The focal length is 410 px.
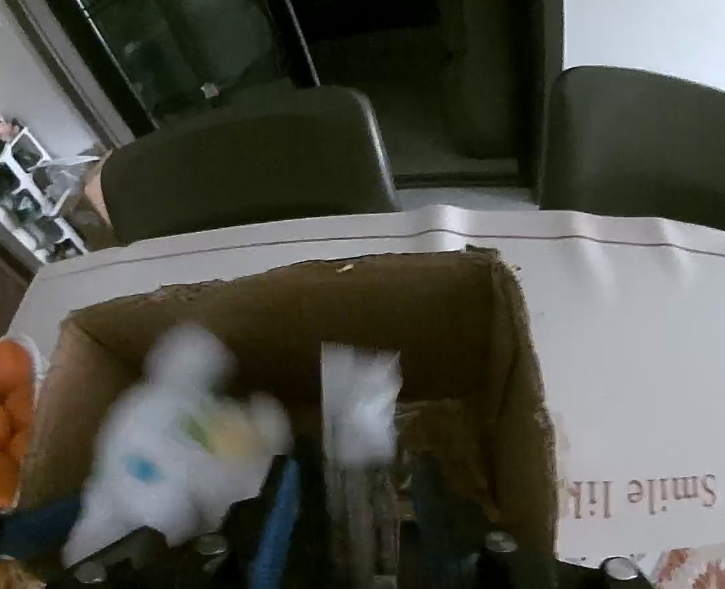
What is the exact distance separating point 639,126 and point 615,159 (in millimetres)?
50

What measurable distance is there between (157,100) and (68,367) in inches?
58.24

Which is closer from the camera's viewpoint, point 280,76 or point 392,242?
point 392,242

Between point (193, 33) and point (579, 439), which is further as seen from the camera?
point (193, 33)

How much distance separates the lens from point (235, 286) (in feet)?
0.575

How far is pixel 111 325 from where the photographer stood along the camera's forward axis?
201mm

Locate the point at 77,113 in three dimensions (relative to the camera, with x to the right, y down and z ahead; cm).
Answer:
(-104.9, -73.9, 117.2)

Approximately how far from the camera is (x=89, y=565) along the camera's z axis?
5.6 centimetres

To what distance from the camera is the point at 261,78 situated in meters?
1.211

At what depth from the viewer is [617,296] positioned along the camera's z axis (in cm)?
29.5

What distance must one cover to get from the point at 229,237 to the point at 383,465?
1.260 feet

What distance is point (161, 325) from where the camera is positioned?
0.651 feet

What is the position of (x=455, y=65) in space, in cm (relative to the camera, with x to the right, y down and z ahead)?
(31.3, -78.9, 122.1)

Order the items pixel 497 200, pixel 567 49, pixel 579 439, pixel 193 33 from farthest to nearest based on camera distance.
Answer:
pixel 497 200 > pixel 193 33 > pixel 567 49 > pixel 579 439

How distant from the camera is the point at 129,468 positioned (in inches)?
5.01

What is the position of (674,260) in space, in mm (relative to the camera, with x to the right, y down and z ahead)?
(288, -45, 302)

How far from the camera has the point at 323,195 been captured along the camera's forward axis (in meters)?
0.411

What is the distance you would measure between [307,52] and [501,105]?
0.681 meters

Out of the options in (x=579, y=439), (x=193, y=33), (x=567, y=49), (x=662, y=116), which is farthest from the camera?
(x=193, y=33)

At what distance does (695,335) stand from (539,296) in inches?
5.74

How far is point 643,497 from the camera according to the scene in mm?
203

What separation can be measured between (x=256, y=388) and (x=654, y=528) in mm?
288

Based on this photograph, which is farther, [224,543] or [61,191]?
[61,191]
